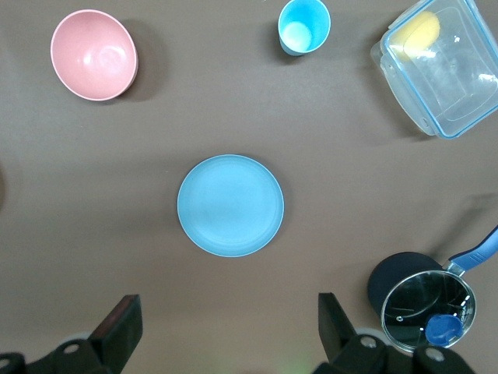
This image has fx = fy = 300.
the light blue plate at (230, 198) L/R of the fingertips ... Left.
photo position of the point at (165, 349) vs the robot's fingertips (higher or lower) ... Lower.
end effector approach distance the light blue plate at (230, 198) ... 16.7 inches.
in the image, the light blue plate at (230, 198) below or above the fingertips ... Above.
